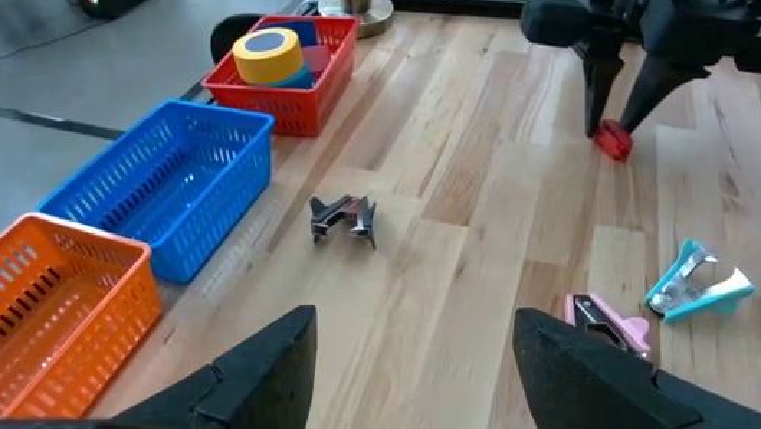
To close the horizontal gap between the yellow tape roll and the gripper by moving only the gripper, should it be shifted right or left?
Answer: left
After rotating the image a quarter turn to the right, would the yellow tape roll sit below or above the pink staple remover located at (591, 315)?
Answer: above
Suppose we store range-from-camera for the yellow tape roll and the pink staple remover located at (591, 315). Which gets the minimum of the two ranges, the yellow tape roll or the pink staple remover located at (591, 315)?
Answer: the pink staple remover
